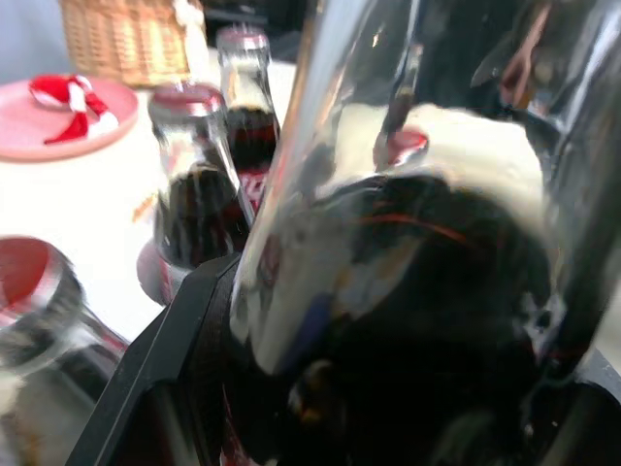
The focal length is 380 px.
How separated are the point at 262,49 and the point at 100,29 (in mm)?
447

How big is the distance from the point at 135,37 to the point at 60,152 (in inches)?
8.34

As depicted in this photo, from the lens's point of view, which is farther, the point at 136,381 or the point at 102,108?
the point at 102,108

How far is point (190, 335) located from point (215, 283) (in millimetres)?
12

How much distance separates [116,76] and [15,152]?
0.642 feet

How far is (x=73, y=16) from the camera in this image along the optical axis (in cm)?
52.6

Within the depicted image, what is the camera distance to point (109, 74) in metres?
0.549

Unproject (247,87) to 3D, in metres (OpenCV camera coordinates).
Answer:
(-0.035, -0.081, 0.210)

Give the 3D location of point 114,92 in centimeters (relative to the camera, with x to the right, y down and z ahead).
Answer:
(-27.9, -20.1, 53.5)

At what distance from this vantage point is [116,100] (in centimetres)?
52.3

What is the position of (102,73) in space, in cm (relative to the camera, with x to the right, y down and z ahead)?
(-30.4, -23.5, 55.0)

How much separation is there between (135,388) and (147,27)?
0.592 metres

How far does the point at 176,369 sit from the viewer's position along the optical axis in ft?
0.191

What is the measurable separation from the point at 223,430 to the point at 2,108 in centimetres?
59.3

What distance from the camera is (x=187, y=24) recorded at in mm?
534

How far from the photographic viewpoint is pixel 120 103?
52.0 cm

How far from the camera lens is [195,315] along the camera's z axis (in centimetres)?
6.7

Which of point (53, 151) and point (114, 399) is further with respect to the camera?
point (53, 151)

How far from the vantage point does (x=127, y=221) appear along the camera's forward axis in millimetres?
349

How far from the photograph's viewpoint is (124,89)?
0.535 m
